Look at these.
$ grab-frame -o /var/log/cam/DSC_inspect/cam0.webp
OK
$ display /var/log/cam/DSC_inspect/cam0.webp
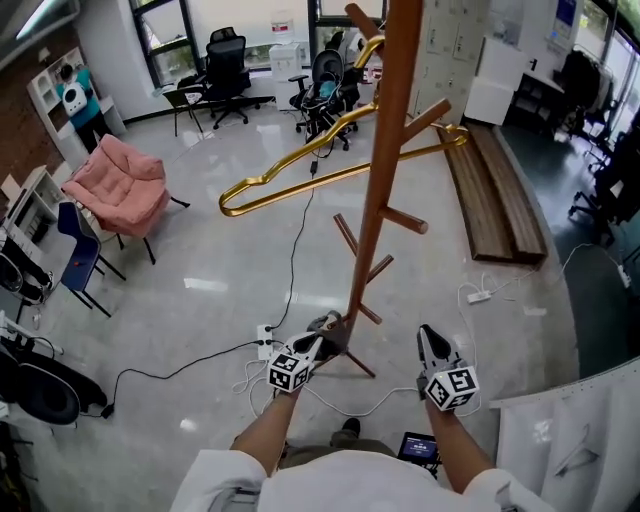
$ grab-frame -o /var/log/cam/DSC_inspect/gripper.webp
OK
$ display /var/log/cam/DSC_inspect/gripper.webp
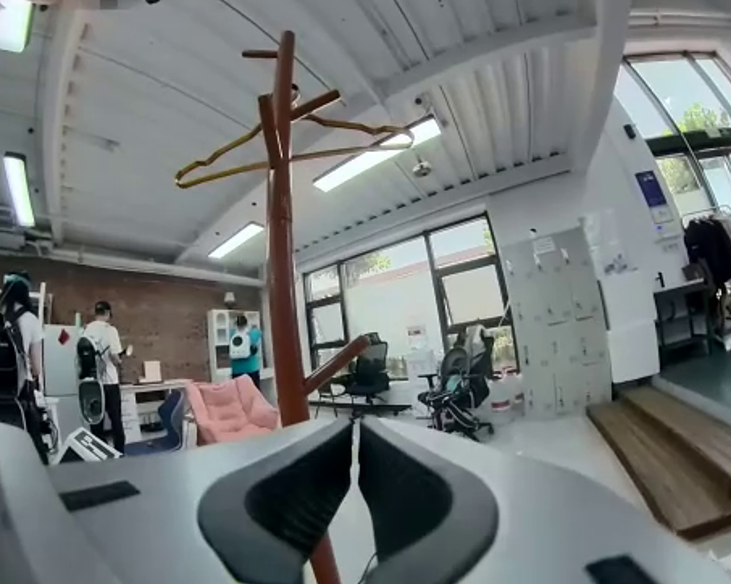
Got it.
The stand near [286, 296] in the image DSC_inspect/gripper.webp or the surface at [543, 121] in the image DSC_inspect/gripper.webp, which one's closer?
The stand near [286, 296] in the image DSC_inspect/gripper.webp.
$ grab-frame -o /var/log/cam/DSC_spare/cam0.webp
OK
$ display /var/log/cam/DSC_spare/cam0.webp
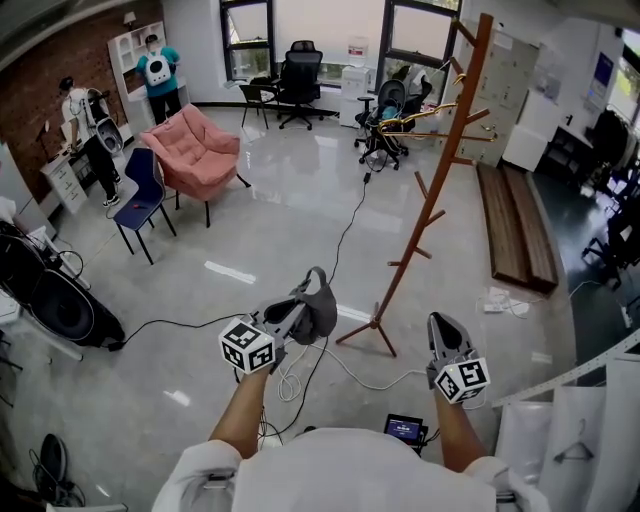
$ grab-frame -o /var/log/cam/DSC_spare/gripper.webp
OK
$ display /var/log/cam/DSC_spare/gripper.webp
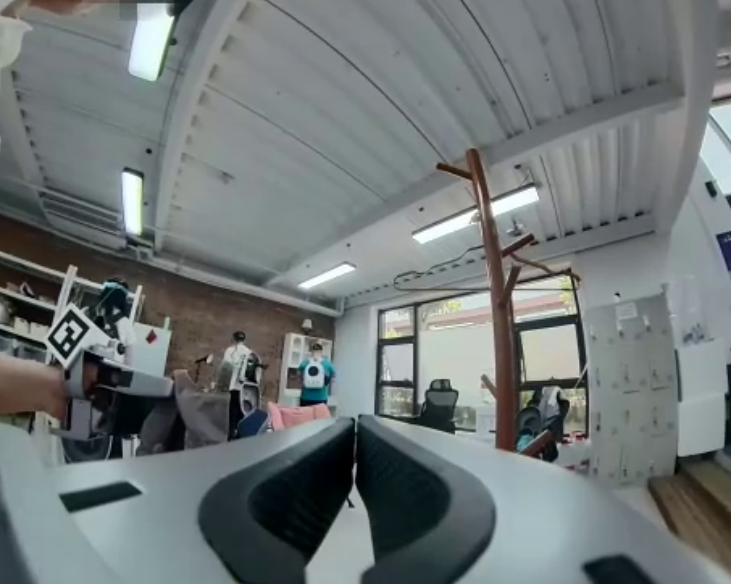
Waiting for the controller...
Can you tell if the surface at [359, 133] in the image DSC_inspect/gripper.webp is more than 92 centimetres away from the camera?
Yes.
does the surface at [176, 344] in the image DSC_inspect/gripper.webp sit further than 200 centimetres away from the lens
Yes.
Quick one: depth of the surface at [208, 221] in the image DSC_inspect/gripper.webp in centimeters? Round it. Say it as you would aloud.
Two hundred ninety-five centimetres.
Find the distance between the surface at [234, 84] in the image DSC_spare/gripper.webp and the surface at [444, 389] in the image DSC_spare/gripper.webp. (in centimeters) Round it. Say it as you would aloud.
Four hundred nineteen centimetres.
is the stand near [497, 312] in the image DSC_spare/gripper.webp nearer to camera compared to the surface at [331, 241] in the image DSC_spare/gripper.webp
Yes.
